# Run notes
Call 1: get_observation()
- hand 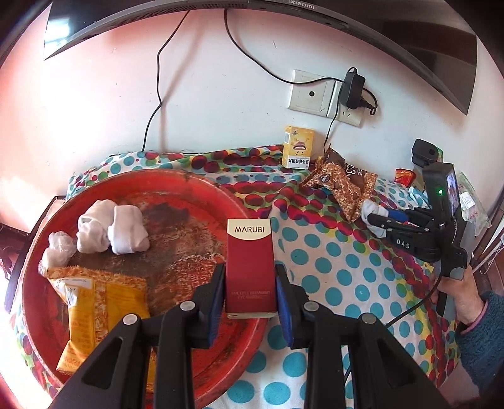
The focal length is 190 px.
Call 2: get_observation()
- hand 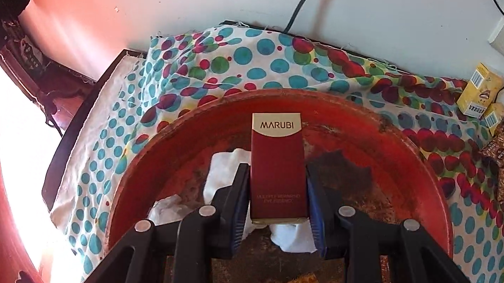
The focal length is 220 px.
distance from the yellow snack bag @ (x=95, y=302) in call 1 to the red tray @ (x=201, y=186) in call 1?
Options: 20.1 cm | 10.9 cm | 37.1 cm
20.1 cm
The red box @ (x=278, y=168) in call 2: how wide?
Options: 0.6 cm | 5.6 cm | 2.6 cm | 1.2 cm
2.6 cm
